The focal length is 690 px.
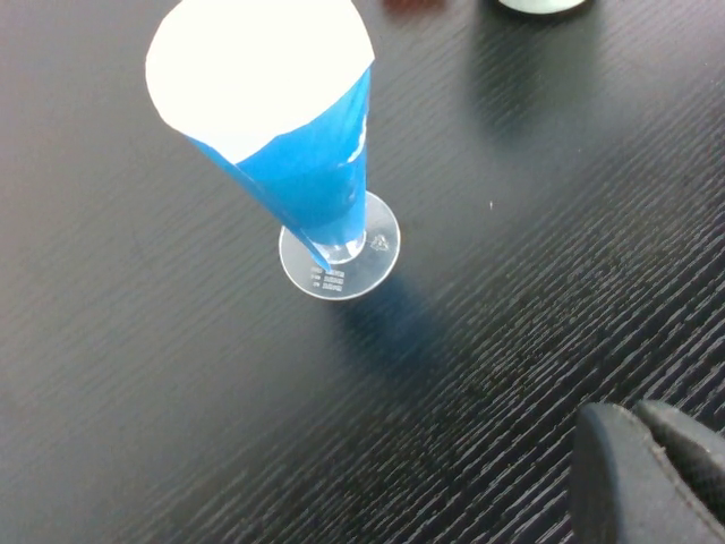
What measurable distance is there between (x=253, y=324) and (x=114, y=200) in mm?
101

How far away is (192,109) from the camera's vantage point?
0.180 meters

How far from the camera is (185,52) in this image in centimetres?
18.7

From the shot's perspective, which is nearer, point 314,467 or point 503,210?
point 314,467

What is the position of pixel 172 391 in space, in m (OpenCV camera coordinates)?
(-0.082, 0.048, 0.294)

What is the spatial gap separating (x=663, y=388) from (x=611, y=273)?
0.164 feet

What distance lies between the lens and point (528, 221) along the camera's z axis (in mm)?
300

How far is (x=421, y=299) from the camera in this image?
0.293 meters

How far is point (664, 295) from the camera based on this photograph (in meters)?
0.278

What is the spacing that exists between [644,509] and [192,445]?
232 millimetres

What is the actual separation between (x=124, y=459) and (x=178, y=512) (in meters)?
0.033

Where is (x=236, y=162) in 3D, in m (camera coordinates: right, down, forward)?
(-0.035, -0.032, 0.188)

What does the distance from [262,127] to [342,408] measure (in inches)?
5.51

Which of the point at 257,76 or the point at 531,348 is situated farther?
the point at 531,348

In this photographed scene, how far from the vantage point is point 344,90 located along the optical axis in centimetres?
17.6

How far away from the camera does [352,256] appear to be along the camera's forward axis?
0.299 meters

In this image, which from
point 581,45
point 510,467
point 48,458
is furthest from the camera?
point 581,45

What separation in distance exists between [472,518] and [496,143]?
0.165 meters

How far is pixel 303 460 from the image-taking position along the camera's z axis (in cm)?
27.4

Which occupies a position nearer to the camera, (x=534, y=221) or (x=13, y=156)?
(x=534, y=221)

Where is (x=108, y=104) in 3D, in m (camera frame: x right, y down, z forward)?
(-0.135, -0.091, 0.363)

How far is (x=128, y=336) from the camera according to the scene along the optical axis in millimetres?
308

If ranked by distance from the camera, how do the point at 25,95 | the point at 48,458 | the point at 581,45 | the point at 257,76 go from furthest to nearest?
the point at 25,95 → the point at 581,45 → the point at 48,458 → the point at 257,76
